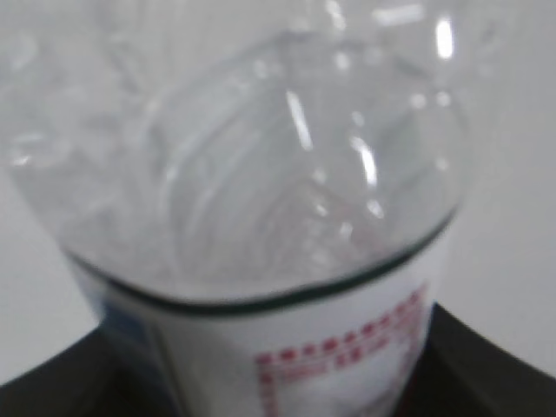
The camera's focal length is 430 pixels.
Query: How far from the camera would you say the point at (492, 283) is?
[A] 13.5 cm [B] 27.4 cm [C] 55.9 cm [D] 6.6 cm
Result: [B] 27.4 cm
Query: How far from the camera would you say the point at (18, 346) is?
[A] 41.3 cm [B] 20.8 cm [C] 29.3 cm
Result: [C] 29.3 cm
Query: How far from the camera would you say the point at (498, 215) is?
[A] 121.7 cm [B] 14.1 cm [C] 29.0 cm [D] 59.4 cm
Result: [C] 29.0 cm
